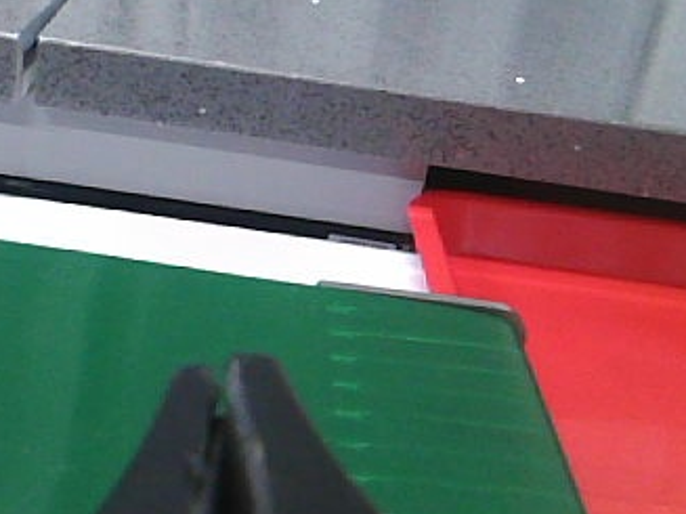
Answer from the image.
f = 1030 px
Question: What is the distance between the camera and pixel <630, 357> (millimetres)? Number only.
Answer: 527

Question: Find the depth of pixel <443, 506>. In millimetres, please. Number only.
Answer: 303

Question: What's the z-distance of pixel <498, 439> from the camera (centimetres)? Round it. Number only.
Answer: 33

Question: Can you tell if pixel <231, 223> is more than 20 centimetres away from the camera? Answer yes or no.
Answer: Yes.

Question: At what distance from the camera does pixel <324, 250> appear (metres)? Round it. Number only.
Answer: 0.57

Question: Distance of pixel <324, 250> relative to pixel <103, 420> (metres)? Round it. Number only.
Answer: 0.28

